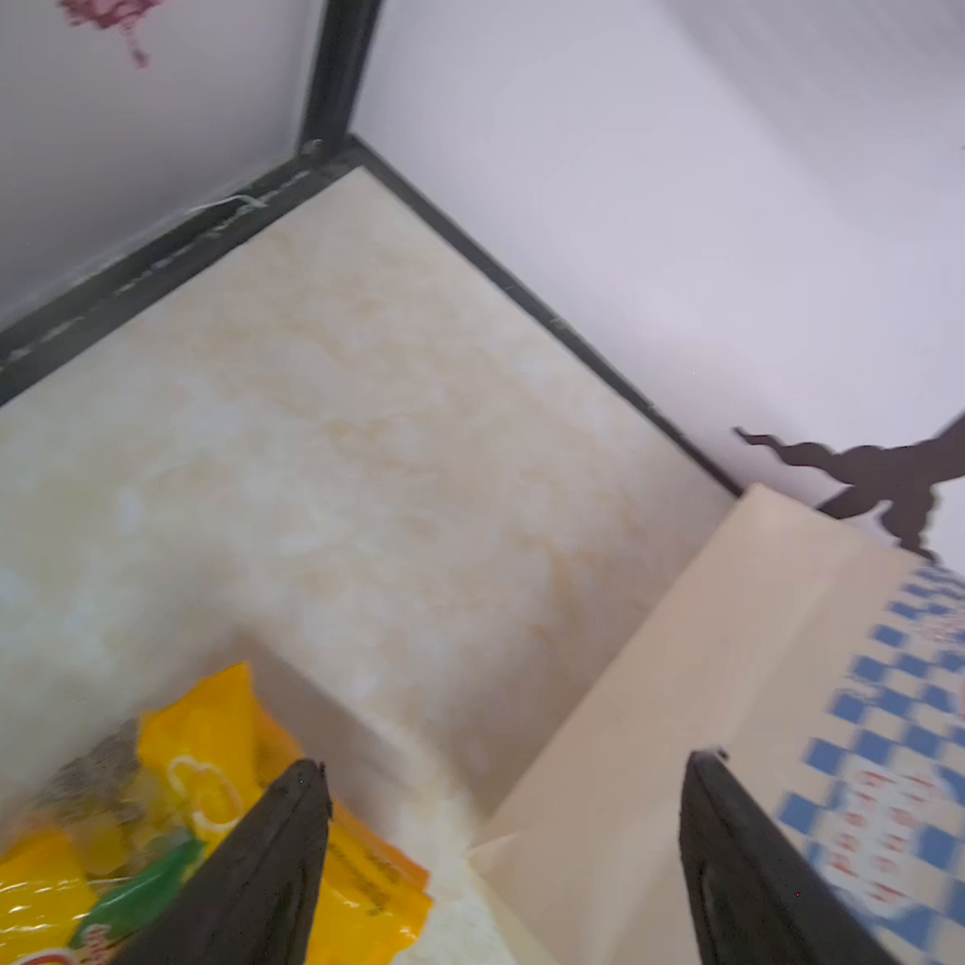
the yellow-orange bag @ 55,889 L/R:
left
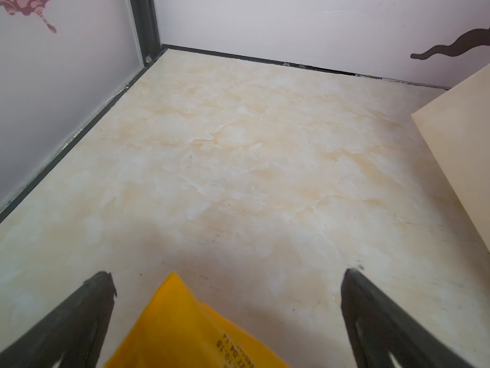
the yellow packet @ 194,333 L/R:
left
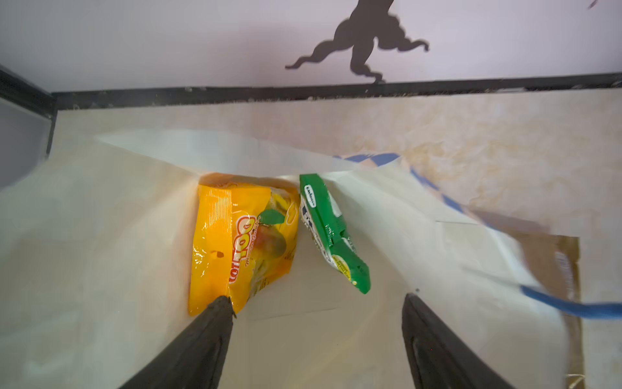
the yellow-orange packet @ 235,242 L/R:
left
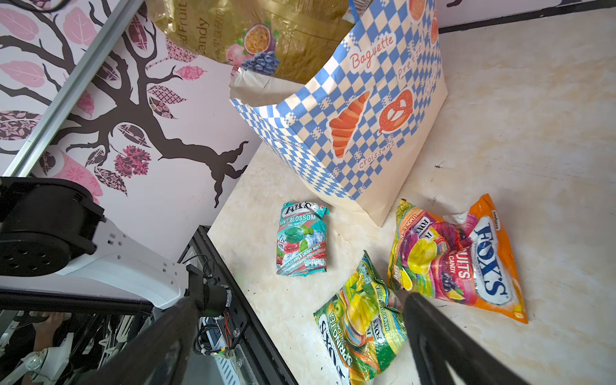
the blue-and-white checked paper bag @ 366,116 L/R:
right
